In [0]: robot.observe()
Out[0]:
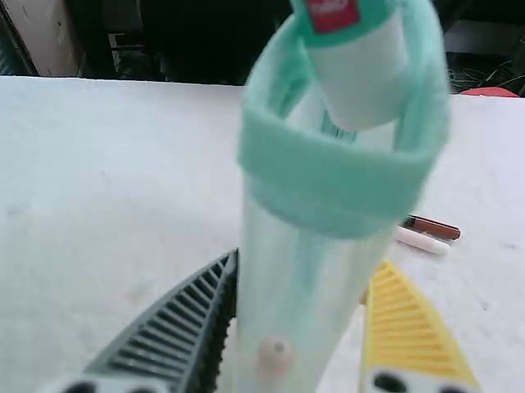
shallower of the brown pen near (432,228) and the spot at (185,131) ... The brown pen near (432,228)
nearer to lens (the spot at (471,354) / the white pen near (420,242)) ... The spot at (471,354)
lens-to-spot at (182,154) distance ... 37 centimetres
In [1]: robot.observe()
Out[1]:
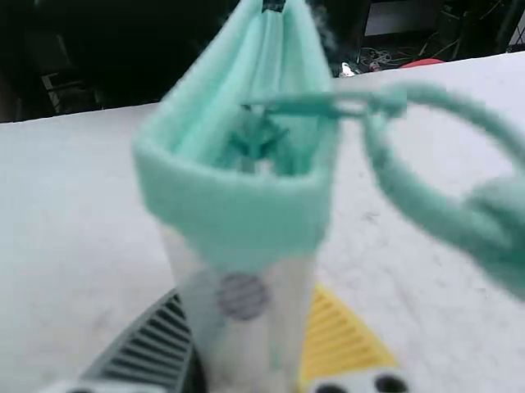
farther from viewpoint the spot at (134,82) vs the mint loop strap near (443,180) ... The spot at (134,82)
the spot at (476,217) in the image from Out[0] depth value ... 33 centimetres
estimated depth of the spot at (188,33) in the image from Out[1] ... 53 centimetres
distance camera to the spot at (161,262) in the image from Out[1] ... 29 centimetres
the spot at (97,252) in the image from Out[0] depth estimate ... 28 centimetres
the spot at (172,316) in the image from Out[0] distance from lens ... 10 centimetres
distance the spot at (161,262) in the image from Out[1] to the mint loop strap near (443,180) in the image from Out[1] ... 26 centimetres
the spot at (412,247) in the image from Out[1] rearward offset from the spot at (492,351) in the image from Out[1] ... 6 centimetres
